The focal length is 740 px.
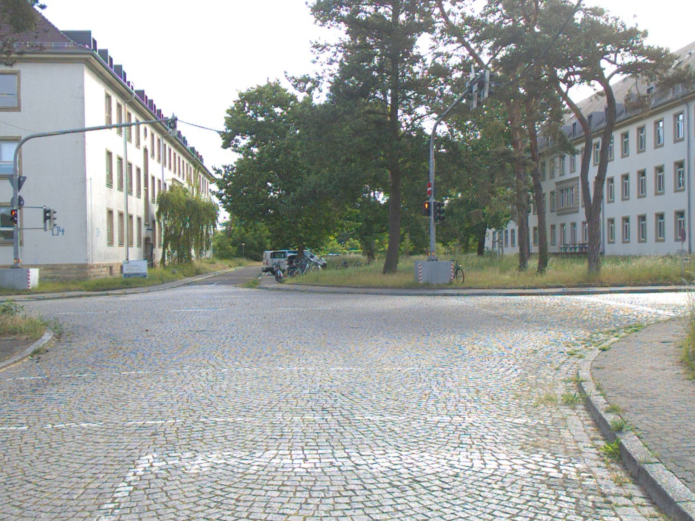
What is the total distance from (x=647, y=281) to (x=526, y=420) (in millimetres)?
24979

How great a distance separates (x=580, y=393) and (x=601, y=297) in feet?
55.0

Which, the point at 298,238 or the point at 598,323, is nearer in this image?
the point at 598,323

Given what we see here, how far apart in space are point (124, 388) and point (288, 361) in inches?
101

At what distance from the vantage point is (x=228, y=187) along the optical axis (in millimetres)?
49770

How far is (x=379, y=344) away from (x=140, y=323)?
6.91m

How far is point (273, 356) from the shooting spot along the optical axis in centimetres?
1084

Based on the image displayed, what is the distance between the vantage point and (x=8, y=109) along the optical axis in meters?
40.5

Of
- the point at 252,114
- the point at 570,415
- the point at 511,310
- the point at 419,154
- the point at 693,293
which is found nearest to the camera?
the point at 570,415

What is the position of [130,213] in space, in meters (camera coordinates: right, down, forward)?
(-15.15, -3.16, 51.84)

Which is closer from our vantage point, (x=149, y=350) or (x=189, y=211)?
(x=149, y=350)

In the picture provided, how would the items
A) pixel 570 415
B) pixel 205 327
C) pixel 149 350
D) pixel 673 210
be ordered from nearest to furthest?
pixel 570 415, pixel 149 350, pixel 205 327, pixel 673 210

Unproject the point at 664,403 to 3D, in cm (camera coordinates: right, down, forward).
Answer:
(305, 131, 713)

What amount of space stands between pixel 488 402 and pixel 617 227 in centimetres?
6219

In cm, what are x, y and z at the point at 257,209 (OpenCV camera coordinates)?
(-604, -326, 4973)

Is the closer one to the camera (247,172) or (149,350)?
(149,350)

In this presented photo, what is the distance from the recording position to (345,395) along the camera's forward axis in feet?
26.0

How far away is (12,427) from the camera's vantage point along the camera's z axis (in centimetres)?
687

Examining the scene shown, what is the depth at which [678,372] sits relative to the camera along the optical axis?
29.3ft

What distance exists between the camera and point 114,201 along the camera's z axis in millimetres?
47248

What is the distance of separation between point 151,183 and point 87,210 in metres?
19.3

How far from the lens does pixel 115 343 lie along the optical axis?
13.2 metres

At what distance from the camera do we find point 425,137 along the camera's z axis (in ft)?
110
